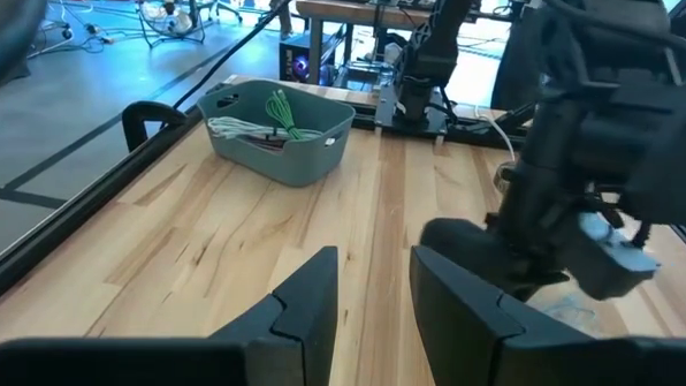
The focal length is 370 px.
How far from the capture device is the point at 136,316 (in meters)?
0.324

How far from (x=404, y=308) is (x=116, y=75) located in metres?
3.456

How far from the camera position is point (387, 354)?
313 millimetres

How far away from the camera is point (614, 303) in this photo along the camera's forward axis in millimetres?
380

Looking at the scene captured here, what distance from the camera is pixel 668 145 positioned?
194 mm

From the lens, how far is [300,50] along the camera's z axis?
7.745 feet

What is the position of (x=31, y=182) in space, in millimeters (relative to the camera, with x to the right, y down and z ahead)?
(-1528, -50, 1808)

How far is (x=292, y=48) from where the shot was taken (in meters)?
2.387

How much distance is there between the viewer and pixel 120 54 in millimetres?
3421

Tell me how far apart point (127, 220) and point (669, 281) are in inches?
24.31

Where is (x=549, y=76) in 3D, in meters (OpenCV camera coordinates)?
(0.140, -0.079, 0.252)

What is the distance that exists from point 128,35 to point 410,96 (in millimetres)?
4068

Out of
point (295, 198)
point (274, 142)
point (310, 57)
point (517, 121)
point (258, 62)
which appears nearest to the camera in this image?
point (295, 198)

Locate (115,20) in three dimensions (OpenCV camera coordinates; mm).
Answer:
(-2395, -1818, 3921)

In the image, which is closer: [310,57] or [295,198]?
[295,198]

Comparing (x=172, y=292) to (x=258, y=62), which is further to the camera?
(x=258, y=62)

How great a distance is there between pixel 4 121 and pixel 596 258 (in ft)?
10.070

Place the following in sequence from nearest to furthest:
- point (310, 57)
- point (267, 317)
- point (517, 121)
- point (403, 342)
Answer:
point (267, 317) < point (403, 342) < point (517, 121) < point (310, 57)

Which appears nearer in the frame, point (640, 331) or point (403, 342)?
point (403, 342)

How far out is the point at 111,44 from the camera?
3.641 m

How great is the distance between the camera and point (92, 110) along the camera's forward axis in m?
2.504

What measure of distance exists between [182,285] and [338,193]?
8.96 inches

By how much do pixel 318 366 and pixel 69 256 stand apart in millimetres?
408
